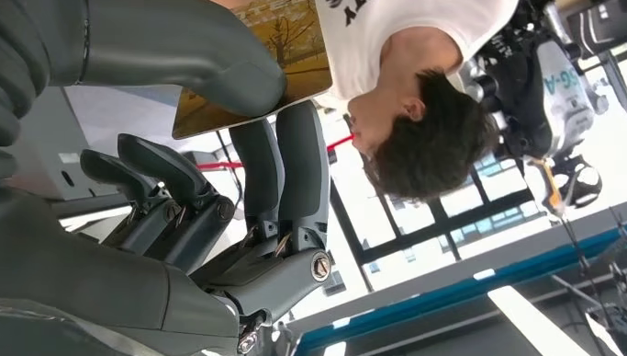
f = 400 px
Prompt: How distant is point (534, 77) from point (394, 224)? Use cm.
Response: They're about 343.0 centimetres apart.

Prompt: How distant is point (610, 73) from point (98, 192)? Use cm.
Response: They're about 489.7 centimetres apart.

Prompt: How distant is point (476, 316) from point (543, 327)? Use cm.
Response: They're about 114.7 centimetres apart.

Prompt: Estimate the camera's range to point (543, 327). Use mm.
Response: Point (543, 327) sits about 2675 millimetres away.

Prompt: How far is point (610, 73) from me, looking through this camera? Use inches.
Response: Around 166.3 inches.

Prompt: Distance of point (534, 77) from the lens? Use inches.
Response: Approximately 66.6 inches.

